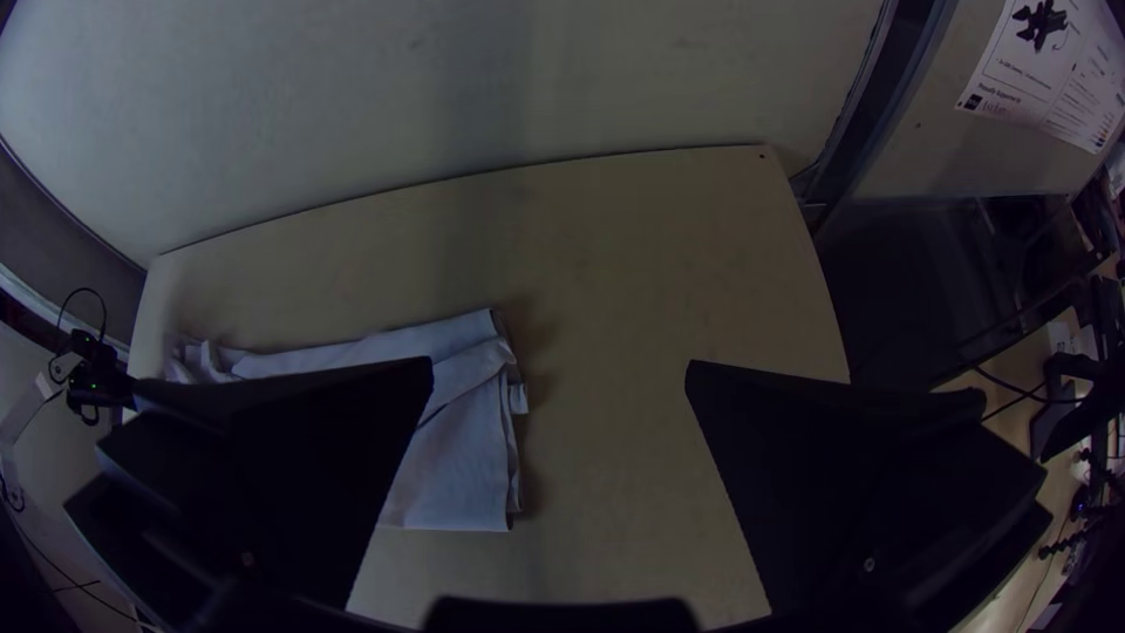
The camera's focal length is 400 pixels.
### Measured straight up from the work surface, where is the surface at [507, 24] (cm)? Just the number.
18.0

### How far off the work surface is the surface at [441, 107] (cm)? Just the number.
9.5

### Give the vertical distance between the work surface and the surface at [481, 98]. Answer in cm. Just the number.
9.7

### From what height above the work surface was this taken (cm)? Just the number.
36.1

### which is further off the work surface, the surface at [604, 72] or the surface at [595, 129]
surface at [604, 72]

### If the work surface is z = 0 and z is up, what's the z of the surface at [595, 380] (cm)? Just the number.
0.0

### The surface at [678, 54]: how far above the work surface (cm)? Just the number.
12.5

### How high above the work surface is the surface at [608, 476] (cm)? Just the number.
0.0

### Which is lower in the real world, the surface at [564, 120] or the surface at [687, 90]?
surface at [564, 120]

